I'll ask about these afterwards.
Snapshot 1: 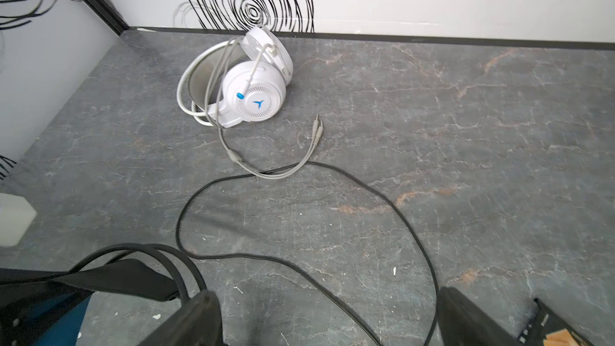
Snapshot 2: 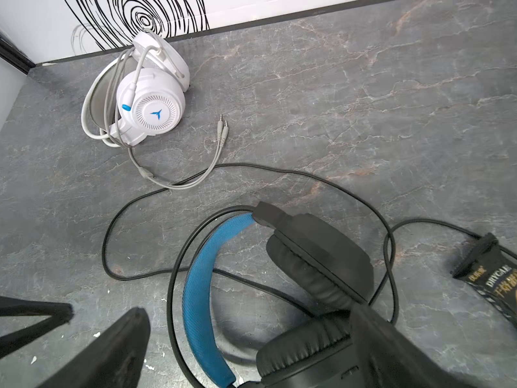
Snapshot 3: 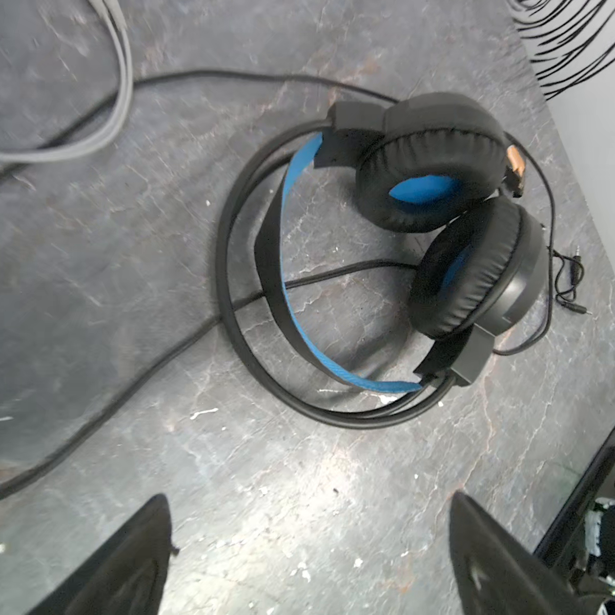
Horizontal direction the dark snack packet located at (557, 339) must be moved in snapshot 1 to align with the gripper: left.
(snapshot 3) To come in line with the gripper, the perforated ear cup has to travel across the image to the left.
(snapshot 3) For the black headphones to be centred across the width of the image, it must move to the left.
